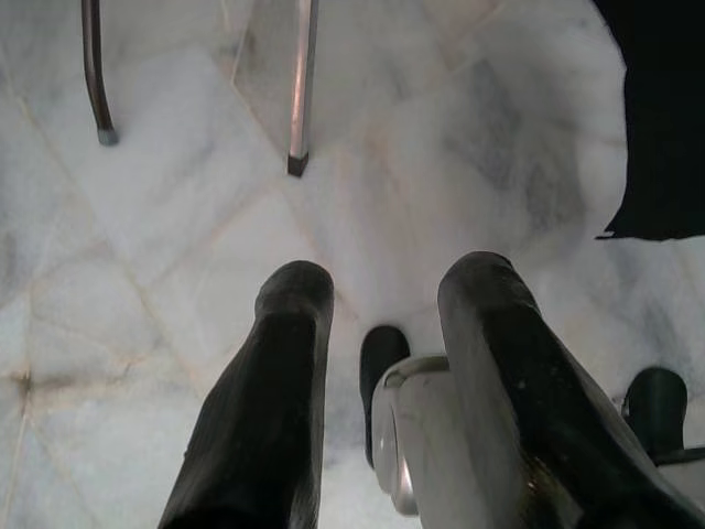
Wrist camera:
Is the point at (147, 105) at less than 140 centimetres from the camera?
Yes
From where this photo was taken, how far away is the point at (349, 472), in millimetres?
587 millimetres
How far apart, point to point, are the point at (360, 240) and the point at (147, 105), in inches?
14.7 inches
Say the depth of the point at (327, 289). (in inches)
4.0 inches
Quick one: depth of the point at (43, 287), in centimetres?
64.4 centimetres
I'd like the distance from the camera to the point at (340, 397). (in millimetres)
600 millimetres
